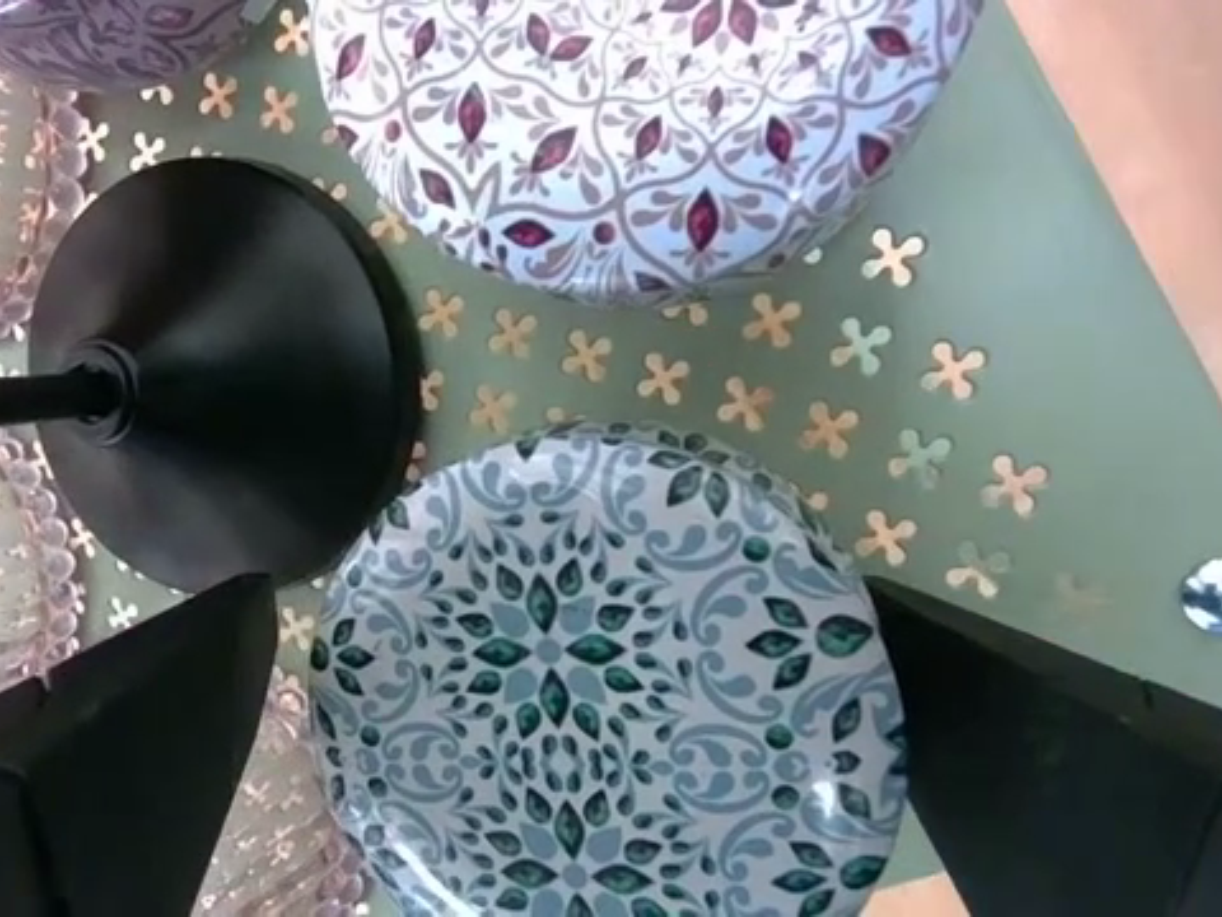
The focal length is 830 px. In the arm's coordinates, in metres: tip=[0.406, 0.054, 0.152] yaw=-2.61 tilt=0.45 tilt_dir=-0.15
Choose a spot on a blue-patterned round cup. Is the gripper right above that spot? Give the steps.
Blue-patterned round cup: pixel (596, 673)
Where the gripper would land: (566, 610)
Offset right in the image ≈ 0.011 m
Offset up in the image ≈ 0.001 m
Image right, in the arm's axes = (cos(yaw), sin(yaw)) = (cos(-2.61), sin(-2.61)) = (-0.862, -0.507)
Image up, in the arm's axes = (-sin(yaw), cos(yaw)) = (0.507, -0.862)
Move = offset right * image right + offset up * image up = 0.011 * (-0.862, -0.507) + 0.001 * (0.507, -0.862) = (-0.009, -0.006) m
Goal = tip + move = (0.406, 0.054) + (-0.009, -0.006) = (0.397, 0.048) m
Length of the move = sqrt((-0.009)^2 + (-0.006)^2) = 0.011 m
Lined up (within 0.02 m)? 0.011 < 0.02, so yes
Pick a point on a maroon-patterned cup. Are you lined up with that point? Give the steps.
Maroon-patterned cup: pixel (625, 113)
Where the gripper would land: (566, 610)
Offset right in the image ≈ 0.014 m
Offset up in the image ≈ 0.052 m
Image right, in the arm's axes = (cos(yaw), sin(yaw)) = (cos(-2.61), sin(-2.61)) = (-0.862, -0.507)
Image up, in the arm's axes = (-sin(yaw), cos(yaw)) = (0.507, -0.862)
Move = offset right * image right + offset up * image up = 0.014 * (-0.862, -0.507) + 0.052 * (0.507, -0.862) = (0.014, -0.052) m
Goal = tip + move = (0.406, 0.054) + (0.014, -0.052) = (0.420, 0.002) m
Length of the move = sqrt(0.014^2 + (-0.052)^2) = 0.054 m
Lined up (within 0.02 m)? 0.054 >= 0.02, so no
